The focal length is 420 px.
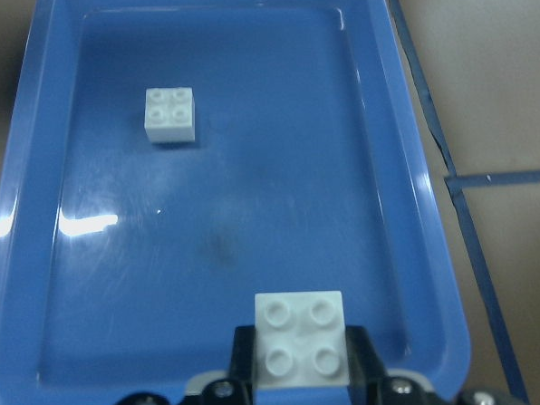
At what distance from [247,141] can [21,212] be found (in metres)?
0.152

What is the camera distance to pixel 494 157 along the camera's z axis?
1.022ft

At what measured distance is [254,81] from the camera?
0.328 m

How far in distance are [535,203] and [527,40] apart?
157 millimetres

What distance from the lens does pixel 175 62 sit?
1.092ft

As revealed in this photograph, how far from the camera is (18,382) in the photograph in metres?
0.225

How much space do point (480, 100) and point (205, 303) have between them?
0.855ft

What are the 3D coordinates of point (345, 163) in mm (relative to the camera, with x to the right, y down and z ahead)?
(54, -28, 302)

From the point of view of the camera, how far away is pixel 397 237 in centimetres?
27.3

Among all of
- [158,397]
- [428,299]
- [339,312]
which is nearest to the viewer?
[158,397]

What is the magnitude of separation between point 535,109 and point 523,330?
0.577ft

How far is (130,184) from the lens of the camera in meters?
0.288

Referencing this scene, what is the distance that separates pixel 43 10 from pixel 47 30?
20mm

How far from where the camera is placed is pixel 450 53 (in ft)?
1.150

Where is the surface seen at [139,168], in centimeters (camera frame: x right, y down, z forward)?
(-9.1, -2.3, 29.3)

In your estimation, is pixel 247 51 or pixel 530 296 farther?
pixel 247 51

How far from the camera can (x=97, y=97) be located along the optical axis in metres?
0.316

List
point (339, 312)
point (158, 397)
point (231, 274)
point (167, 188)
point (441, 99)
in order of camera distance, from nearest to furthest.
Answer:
point (158, 397) < point (339, 312) < point (231, 274) < point (167, 188) < point (441, 99)

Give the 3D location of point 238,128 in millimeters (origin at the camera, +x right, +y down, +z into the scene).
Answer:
(-23, -55, 310)

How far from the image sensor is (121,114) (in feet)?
1.020

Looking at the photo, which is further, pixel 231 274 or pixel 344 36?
pixel 344 36

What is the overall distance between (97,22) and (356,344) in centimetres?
33.1

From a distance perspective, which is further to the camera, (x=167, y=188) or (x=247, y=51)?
(x=247, y=51)
